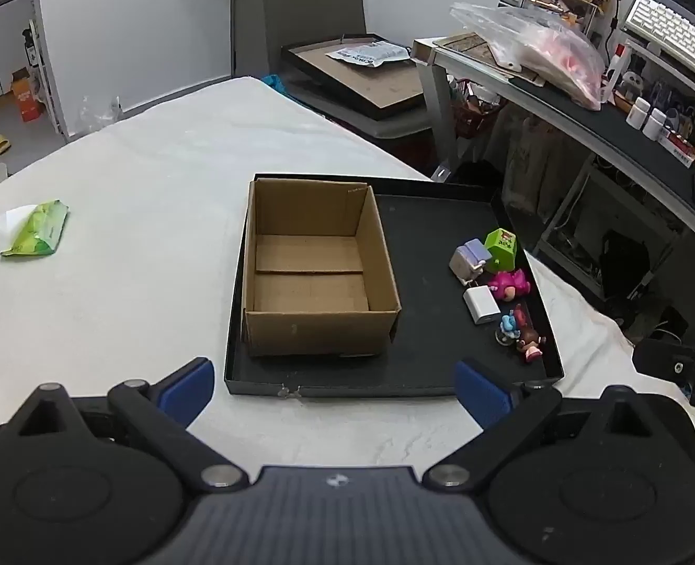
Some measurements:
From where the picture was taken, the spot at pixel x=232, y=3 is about 57 inches away.
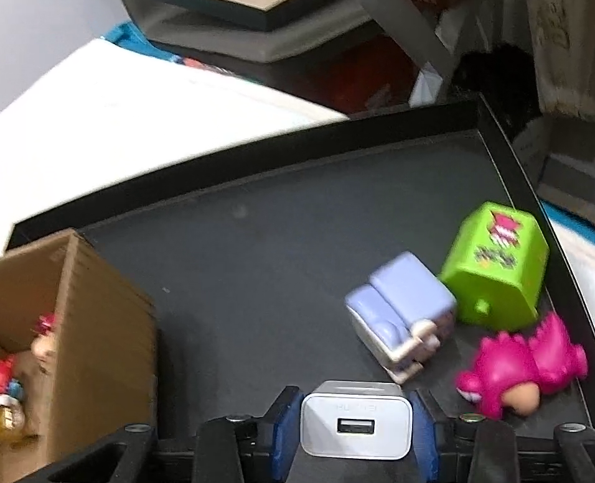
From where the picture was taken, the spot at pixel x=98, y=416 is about 7 inches away.
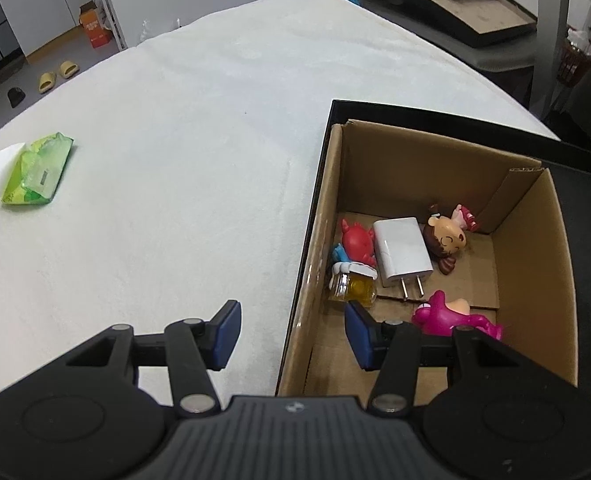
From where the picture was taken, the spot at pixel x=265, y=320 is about 9 inches away.
